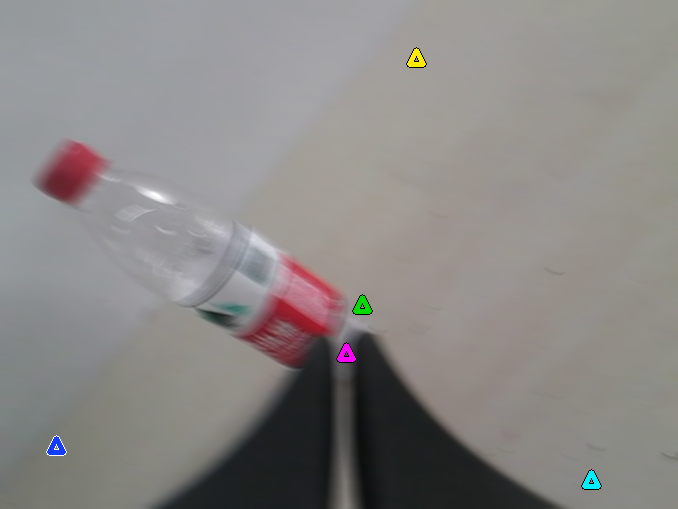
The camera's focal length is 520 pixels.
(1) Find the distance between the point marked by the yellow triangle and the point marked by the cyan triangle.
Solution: Around 46.0 cm.
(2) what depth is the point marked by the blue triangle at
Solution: Around 69.0 cm.
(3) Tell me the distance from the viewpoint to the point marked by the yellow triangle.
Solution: Around 57.5 cm.
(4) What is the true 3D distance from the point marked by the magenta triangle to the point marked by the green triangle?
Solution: Around 29.9 cm.
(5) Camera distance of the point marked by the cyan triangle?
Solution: Around 22.5 cm.
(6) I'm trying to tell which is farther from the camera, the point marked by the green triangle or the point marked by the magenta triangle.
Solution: The point marked by the green triangle.
